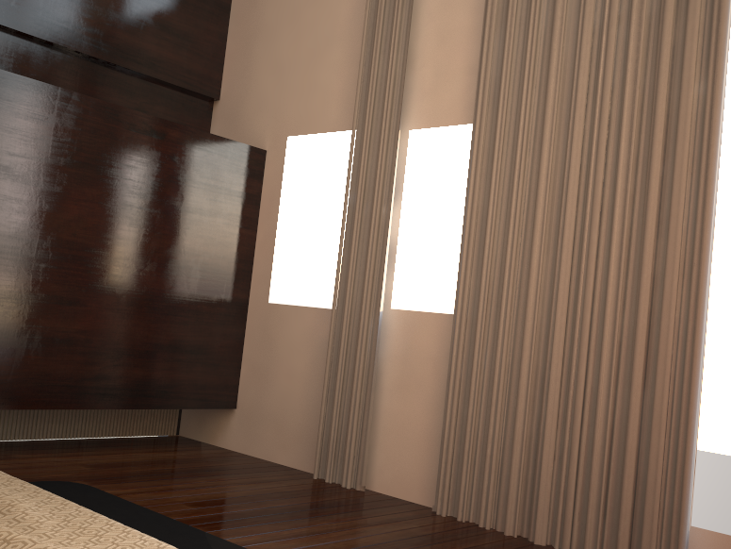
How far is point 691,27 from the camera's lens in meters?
3.79

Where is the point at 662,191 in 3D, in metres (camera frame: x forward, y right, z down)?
(3.85, 1.36, -0.38)

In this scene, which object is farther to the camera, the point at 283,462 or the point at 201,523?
the point at 283,462

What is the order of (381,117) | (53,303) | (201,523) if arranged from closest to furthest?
(201,523), (53,303), (381,117)

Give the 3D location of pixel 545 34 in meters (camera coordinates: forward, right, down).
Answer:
(4.35, 0.94, -1.24)

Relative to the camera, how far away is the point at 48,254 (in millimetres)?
4584

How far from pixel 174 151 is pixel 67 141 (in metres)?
0.73

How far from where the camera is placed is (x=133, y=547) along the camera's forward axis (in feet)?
6.25

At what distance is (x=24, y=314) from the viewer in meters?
4.50

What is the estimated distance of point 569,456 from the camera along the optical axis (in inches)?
157

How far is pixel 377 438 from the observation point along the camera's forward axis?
15.9 ft

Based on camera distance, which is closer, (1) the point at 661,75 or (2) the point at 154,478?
(1) the point at 661,75

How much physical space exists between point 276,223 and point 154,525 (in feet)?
11.4

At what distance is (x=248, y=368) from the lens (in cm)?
563

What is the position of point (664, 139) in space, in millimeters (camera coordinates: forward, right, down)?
(3887, 1380, -625)

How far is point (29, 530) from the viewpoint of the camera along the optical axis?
76.2 inches

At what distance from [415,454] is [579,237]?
1.51m

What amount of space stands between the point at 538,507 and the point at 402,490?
920mm

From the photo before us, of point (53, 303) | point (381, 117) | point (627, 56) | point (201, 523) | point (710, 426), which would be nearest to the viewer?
point (201, 523)

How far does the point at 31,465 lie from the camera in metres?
4.44

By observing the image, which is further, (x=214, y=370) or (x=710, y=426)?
(x=214, y=370)

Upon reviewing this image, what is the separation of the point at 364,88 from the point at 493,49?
0.93 metres

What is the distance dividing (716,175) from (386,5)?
2348mm
